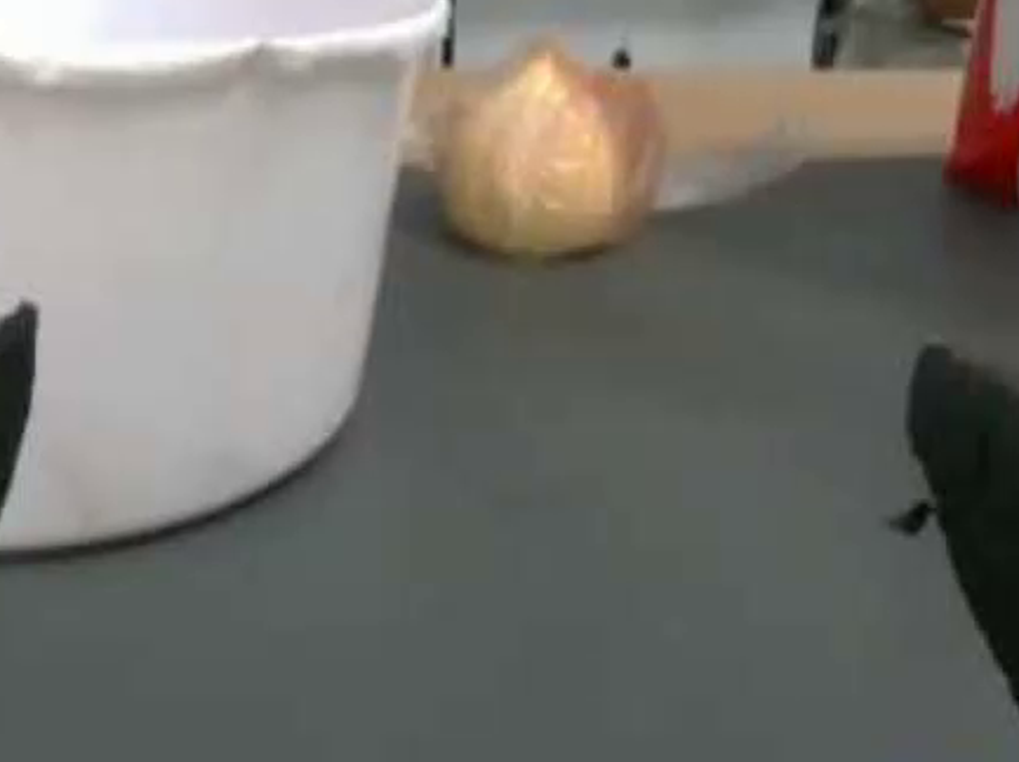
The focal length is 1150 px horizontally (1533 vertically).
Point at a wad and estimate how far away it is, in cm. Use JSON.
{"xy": [549, 154], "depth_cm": 44.6}
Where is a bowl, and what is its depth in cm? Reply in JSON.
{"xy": [3, 215], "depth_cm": 23.1}
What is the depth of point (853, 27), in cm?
232.3
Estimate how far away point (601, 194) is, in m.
0.454
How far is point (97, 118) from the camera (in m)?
0.228
